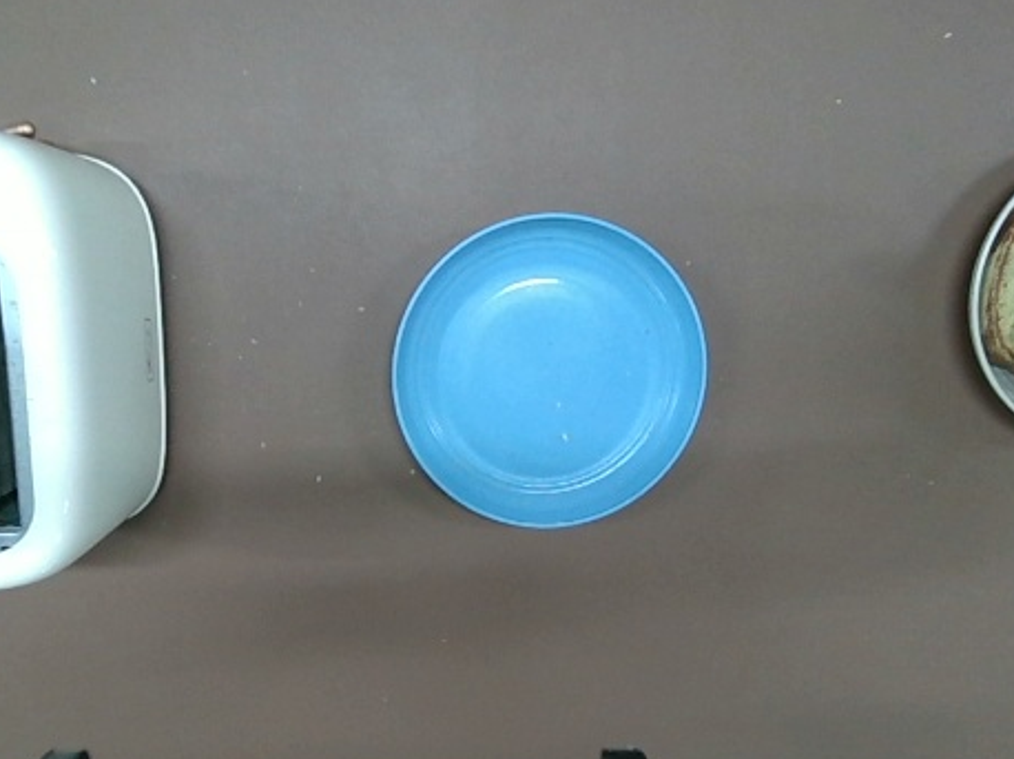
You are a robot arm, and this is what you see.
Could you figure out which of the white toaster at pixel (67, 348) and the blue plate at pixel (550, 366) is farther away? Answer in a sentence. The blue plate is the farther one.
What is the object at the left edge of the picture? A white toaster
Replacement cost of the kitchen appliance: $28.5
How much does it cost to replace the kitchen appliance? Replacing the kitchen appliance costs $28.5.
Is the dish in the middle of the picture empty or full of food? Empty, apart from a few crumbs
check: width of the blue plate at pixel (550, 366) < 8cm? nope
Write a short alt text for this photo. Overhead view of kitchen items on a brown surface
